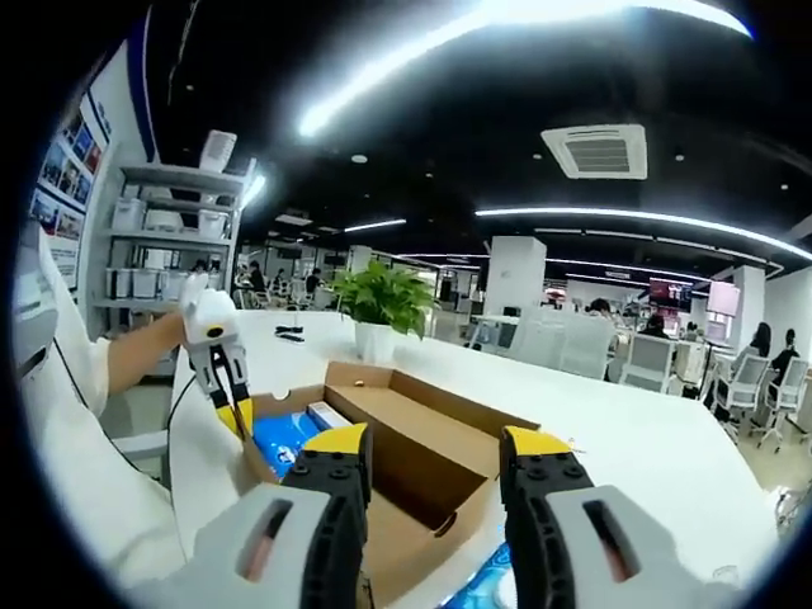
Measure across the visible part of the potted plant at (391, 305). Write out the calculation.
Real size ≈ 27.0 cm
Endpoints: (355, 321), (429, 289)
Size in the image = √((429 − 355)² + (321 − 289)²) = 81 px
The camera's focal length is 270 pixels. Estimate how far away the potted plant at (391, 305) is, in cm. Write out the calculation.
Depth = focal length × real size / size in the image = 270 × 27.0 / 81 = 90.0 cm
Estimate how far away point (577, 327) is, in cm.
105.2
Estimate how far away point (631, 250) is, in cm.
414.5
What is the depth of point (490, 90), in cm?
160.0
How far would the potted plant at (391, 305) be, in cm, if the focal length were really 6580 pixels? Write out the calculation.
Depth = focal length × real size / size in the image = 6580 × 27.0 / 81 = 2193.3 cm
